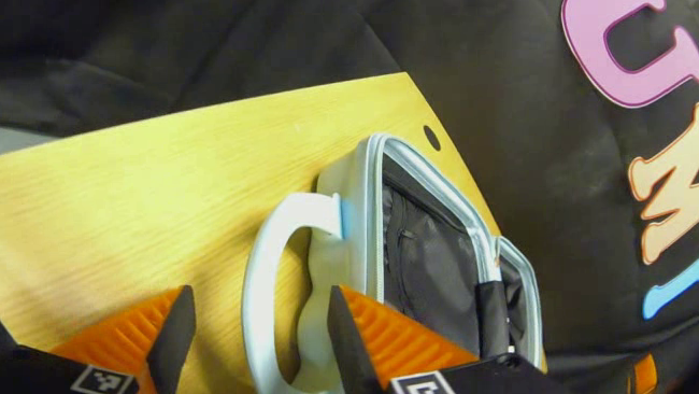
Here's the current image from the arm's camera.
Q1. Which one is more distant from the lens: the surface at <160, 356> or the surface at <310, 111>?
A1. The surface at <310, 111>.

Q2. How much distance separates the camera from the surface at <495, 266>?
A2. Roughly 34.0 centimeters.

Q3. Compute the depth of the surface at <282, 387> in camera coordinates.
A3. Roughly 12.1 centimeters.

